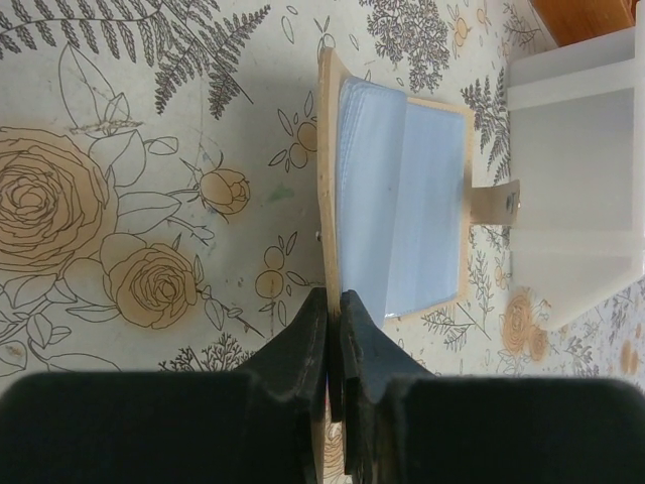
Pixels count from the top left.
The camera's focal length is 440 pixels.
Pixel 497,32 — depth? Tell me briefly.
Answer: Pixel 497,32 is at a depth of 269 mm.
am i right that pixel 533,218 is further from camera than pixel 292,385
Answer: Yes.
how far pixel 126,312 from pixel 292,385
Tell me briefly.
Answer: The segment joining pixel 126,312 and pixel 292,385 has a length of 84 mm.
